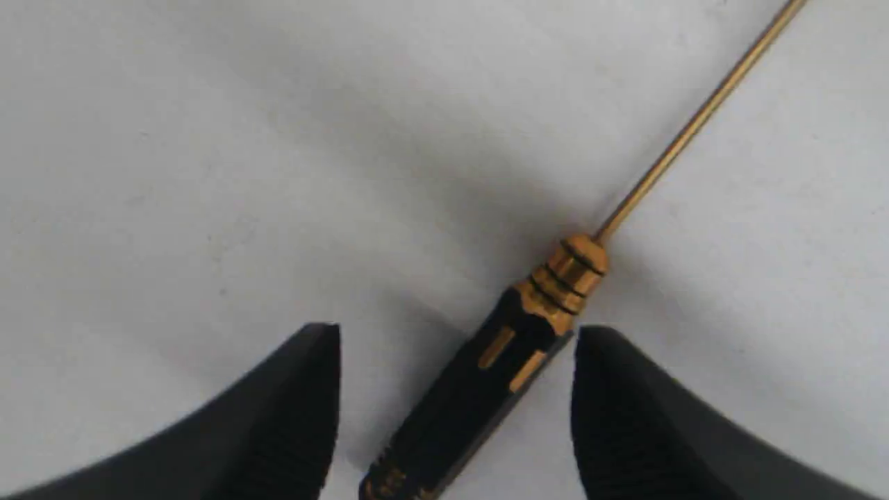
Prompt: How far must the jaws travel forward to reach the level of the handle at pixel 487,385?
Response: The handle at pixel 487,385: 0.02m.

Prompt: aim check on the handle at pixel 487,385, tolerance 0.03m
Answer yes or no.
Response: Yes

